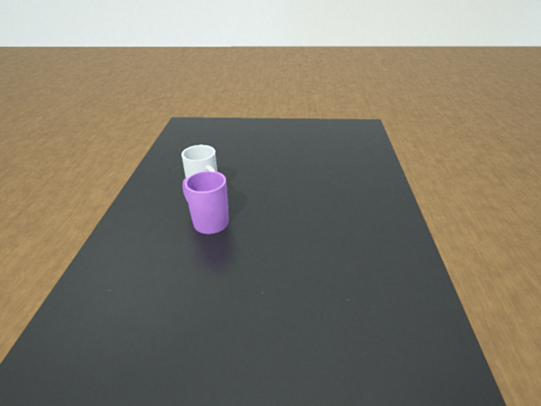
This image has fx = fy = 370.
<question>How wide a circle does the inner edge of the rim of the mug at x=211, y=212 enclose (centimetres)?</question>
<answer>7.0 centimeters.</answer>
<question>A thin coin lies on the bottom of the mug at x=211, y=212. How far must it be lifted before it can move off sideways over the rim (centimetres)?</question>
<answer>9.7 centimeters.</answer>
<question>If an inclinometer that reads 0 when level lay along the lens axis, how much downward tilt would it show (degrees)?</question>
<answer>36°.</answer>
